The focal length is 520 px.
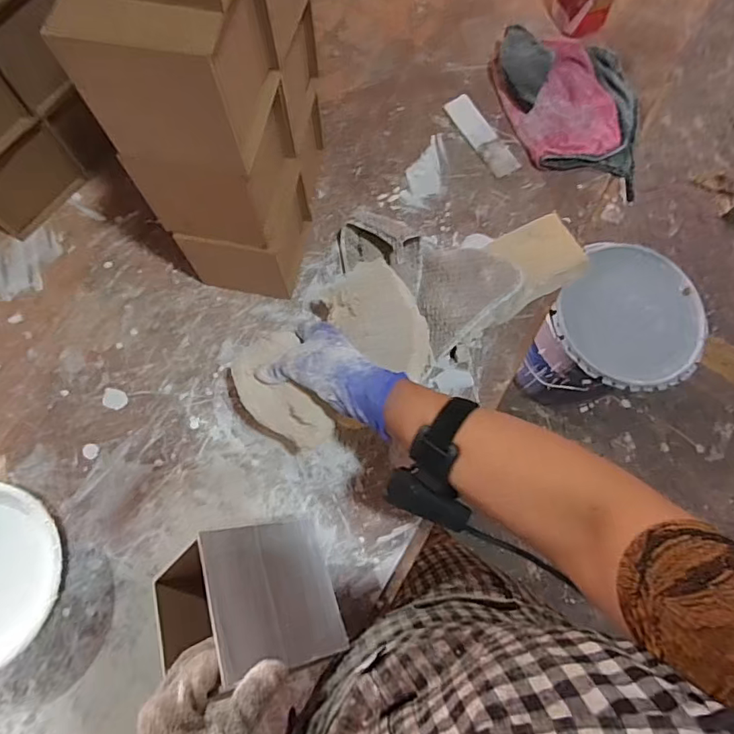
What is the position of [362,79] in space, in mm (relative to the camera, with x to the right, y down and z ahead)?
(-6, -399, 724)

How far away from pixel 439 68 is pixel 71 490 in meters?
0.710

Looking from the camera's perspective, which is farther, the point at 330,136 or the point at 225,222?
the point at 330,136

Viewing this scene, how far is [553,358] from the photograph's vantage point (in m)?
1.081

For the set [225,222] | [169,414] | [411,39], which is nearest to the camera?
[225,222]

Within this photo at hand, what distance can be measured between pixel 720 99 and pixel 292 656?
1.967 m

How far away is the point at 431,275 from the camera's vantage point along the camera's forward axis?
596 mm

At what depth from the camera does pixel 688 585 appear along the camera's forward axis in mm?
250

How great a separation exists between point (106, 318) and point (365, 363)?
361 millimetres

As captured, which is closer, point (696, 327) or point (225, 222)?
point (225, 222)

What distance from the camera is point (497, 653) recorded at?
262 mm

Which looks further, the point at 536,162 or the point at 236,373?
the point at 536,162

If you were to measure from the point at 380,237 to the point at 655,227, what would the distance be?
1.202 m

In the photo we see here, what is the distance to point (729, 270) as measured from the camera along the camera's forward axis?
1416mm

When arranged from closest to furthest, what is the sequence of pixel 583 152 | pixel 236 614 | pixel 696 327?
pixel 236 614 → pixel 583 152 → pixel 696 327

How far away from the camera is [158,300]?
625 mm

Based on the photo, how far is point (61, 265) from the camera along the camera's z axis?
2.089ft

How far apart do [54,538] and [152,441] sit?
12.9 centimetres

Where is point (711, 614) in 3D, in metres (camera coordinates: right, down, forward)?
(0.154, 0.111, 0.233)

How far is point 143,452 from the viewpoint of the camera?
573 millimetres

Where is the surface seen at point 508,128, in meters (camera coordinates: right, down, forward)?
(0.189, -0.318, 0.697)

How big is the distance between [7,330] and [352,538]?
1.528 feet

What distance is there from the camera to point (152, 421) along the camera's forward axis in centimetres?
58.4
